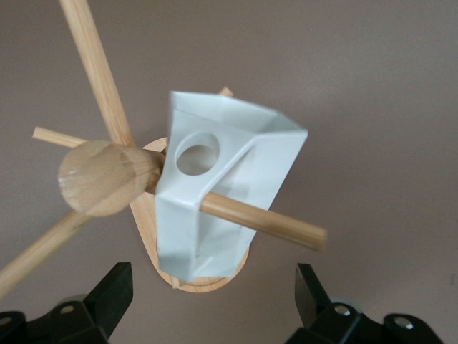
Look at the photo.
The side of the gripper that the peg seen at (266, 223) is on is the right.
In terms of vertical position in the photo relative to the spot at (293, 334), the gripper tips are further up.
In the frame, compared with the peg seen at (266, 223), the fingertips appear lower.
